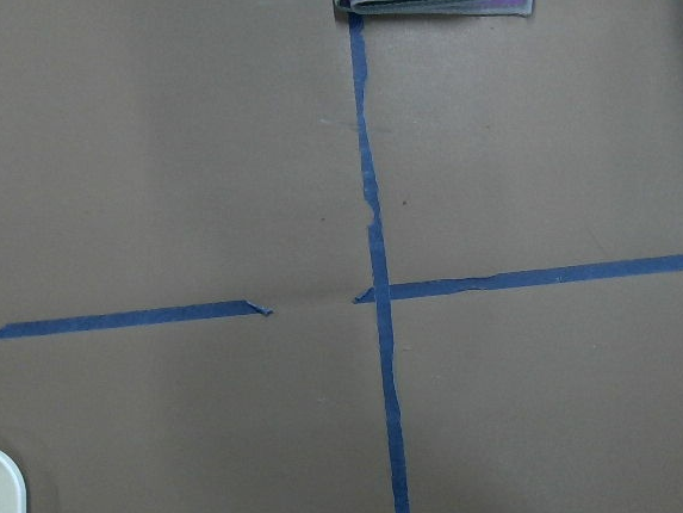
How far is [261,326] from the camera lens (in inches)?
14.41

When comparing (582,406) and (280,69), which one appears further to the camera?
(280,69)

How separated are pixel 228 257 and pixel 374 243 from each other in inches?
3.87

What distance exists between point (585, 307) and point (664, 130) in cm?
12.4

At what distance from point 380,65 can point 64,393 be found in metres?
0.30

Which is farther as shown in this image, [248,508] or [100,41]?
[100,41]

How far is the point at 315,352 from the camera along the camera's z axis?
36.2cm

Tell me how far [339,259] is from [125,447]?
188 millimetres

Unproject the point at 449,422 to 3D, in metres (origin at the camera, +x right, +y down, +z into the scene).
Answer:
(0.069, 0.106, 0.352)

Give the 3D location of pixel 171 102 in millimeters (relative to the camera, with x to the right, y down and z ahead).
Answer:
(-116, -106, 378)

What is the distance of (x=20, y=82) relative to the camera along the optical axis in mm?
389

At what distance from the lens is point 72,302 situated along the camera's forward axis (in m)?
0.38

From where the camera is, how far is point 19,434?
0.38 metres

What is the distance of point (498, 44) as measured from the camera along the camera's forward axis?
35.9cm

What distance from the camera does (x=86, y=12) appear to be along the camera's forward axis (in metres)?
0.39

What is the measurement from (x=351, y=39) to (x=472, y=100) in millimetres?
91

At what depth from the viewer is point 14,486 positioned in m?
0.37

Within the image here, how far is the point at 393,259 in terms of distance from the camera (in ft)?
1.18

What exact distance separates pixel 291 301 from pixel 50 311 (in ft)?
0.54

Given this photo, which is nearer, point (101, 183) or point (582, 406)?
point (582, 406)

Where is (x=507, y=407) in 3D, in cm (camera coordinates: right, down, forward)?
(10.5, 9.6, 34.9)
